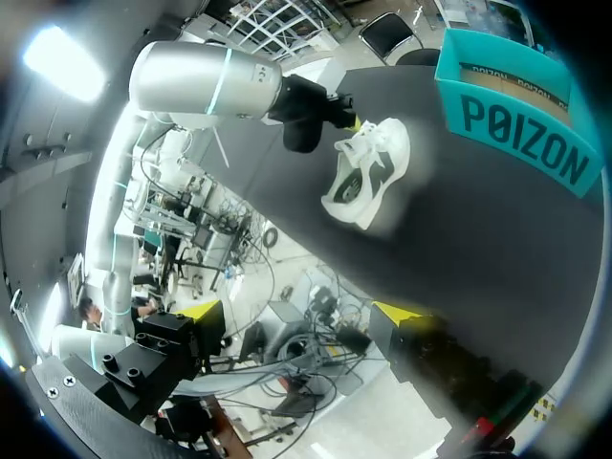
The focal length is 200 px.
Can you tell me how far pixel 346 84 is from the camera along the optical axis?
1.978ft

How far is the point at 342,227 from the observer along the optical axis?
48.0cm

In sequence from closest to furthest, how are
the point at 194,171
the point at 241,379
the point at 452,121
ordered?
1. the point at 452,121
2. the point at 241,379
3. the point at 194,171

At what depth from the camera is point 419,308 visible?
0.313 metres

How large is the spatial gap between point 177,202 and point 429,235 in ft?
13.763

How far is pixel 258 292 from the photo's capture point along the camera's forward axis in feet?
5.944

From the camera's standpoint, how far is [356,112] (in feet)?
1.766

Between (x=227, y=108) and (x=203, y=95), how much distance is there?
0.127 ft

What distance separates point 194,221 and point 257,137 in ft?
6.523

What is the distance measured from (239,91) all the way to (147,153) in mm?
1511

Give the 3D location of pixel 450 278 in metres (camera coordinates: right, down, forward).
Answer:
(0.278, 0.086, 0.287)

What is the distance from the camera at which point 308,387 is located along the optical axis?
2.738 ft

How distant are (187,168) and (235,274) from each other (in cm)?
293.7

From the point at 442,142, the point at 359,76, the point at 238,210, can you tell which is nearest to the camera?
the point at 442,142

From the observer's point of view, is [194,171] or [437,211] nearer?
[437,211]

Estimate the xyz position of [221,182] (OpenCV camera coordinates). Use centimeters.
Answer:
(-46.1, -29.4, 111.0)

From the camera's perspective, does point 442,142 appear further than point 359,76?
No

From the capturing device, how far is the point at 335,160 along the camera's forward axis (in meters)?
0.550

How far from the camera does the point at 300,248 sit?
161.4cm

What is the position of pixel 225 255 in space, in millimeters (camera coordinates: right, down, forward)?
(-856, 277, 2219)

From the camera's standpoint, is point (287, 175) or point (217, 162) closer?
point (287, 175)

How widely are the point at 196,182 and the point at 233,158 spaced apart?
3.381 metres

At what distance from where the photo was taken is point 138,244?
47.8cm
